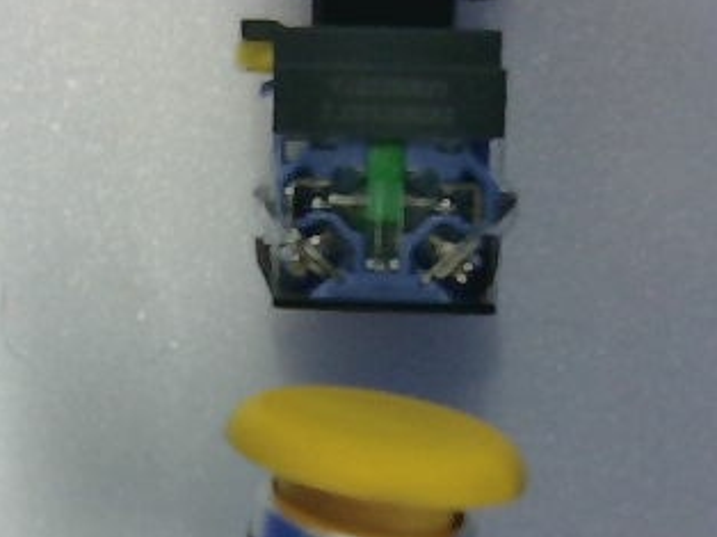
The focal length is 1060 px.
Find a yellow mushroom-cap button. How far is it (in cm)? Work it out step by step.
Pixel: (366, 444)
Opposite edges: (228, 422), (523, 471)
Apparent size = √((523 - 228)² + (471 - 422)²) = 299 px
Physical size ≈ 4.0 cm
Depth = focal length · physical size / apparent size = 1060 · 4.0 / 299 = 14.2 cm
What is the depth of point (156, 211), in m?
0.182
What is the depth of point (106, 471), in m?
0.187
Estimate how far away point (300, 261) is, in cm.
15.4
